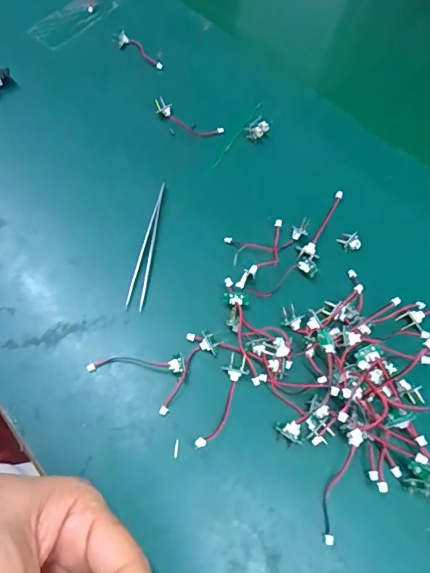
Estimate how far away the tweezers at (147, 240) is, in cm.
31.6
